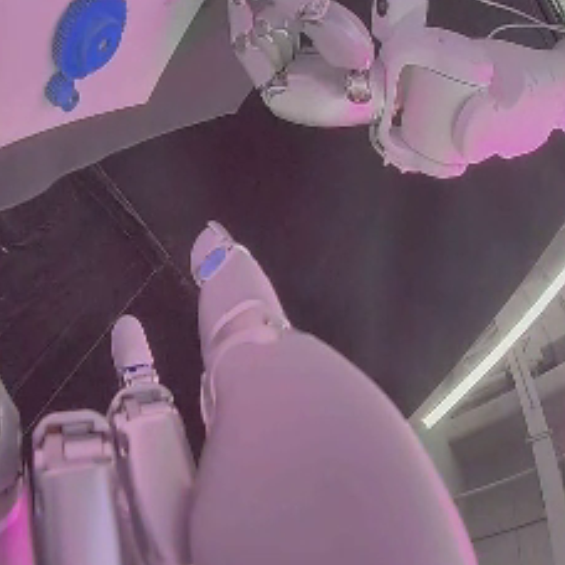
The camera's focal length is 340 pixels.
point x=194, y=33 camera distance	33.1 centimetres
camera-to-point x=127, y=256 distance	87.2 centimetres
closer to camera (point x=216, y=97 vs point x=78, y=135)	Point x=78, y=135
